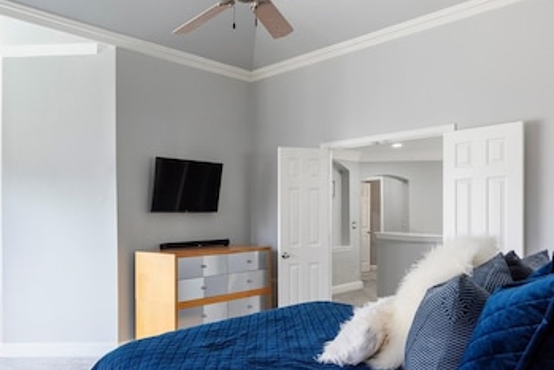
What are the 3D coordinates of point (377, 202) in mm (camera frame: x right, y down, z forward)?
(2161, 417, 11461)

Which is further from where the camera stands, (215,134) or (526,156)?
(215,134)

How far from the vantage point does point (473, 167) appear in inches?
166

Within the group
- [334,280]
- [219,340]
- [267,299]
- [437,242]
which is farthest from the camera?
[334,280]

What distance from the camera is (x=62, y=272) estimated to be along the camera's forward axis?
4.18 metres

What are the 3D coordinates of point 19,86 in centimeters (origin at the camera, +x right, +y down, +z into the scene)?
(-247, -96, 424)

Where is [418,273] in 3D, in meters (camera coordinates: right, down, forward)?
(0.52, 0.34, 1.93)

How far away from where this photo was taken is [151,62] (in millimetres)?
4692

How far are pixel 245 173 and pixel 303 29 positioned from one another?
1705 mm

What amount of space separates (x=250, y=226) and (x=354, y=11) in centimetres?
251

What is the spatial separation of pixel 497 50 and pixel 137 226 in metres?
3.39

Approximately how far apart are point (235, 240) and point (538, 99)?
3.07 m

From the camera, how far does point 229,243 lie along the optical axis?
536 centimetres

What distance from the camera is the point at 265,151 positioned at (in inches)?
221

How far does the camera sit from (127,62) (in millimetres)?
4460

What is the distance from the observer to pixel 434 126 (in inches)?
177

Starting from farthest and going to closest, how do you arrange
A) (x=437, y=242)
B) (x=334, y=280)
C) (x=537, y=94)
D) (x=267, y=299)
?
(x=334, y=280)
(x=437, y=242)
(x=267, y=299)
(x=537, y=94)

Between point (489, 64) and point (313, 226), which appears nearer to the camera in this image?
point (489, 64)

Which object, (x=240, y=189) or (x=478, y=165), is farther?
(x=240, y=189)

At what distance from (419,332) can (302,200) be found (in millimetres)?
3558

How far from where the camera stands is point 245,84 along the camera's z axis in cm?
571

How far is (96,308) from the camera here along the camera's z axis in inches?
166

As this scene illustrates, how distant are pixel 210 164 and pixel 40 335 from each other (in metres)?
2.40
